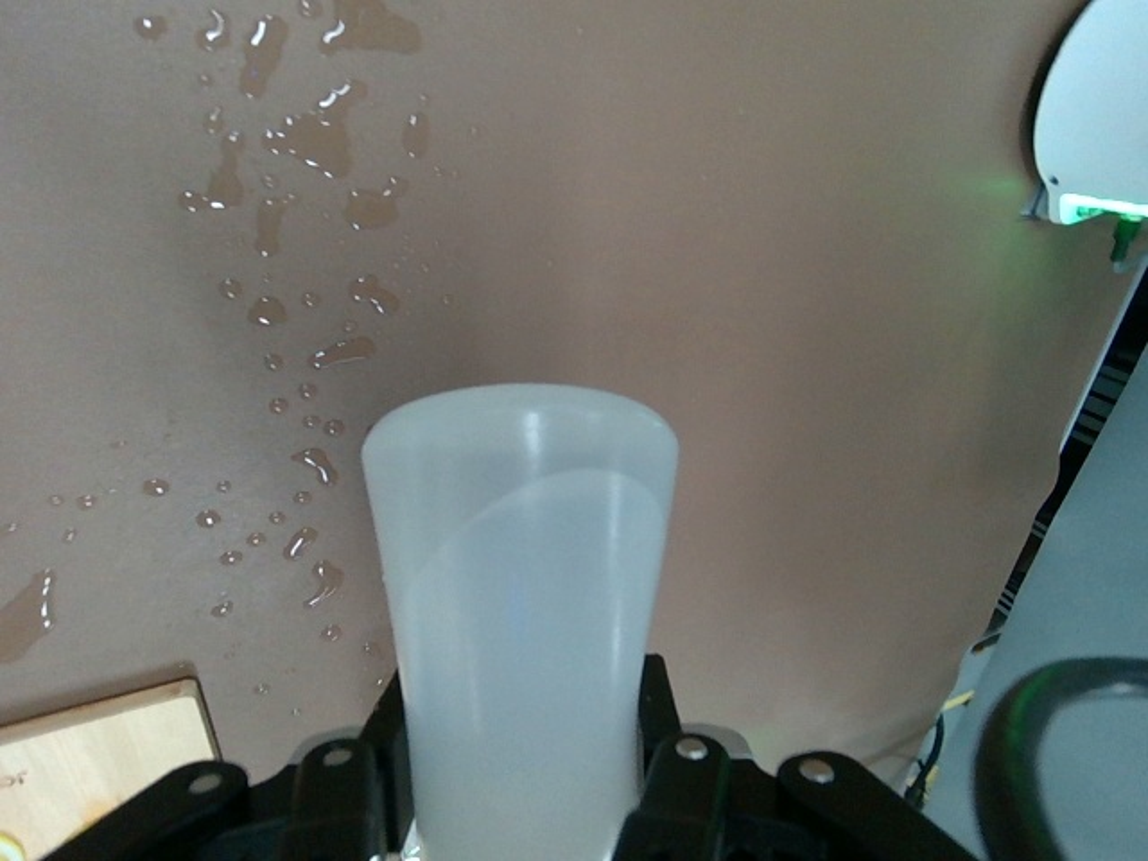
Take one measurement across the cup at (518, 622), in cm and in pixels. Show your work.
Real size ≈ 5.0 cm
Opposite edges: (391, 622), (650, 622)
Apparent size = 650 - 391 = 259 px
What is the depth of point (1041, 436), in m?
0.706
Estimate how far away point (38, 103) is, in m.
0.265
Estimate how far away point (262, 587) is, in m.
0.405
